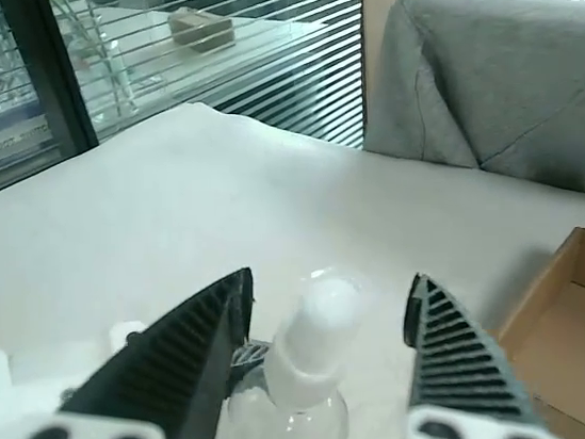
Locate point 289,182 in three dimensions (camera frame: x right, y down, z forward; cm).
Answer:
(-0.4, -4.1, 52.9)

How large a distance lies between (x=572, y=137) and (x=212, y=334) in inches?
16.32

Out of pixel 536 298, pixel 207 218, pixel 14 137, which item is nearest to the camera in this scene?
pixel 536 298

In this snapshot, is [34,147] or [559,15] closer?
[559,15]

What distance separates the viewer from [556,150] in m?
0.43

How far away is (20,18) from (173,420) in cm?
67.6

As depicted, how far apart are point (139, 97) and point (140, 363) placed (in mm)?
776

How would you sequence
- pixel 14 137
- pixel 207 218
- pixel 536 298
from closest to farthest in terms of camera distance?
pixel 536 298, pixel 207 218, pixel 14 137

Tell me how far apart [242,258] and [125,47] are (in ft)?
1.60

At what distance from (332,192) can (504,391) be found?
16.68 inches

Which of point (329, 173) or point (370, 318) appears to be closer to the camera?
point (370, 318)

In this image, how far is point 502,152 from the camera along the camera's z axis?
1.560 ft

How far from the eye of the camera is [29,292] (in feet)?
1.37

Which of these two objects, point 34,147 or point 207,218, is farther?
point 34,147

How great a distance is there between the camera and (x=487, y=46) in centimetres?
39.3

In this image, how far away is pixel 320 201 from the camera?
1.620 ft

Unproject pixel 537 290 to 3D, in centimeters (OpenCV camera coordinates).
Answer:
(16.9, 4.9, 33.5)

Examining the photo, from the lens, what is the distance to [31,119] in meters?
0.68

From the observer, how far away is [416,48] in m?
0.44

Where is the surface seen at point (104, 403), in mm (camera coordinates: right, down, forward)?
(-32, 31, 82)

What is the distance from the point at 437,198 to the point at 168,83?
1.787 feet

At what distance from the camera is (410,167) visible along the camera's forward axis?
0.53 m

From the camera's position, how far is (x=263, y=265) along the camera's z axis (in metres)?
0.42
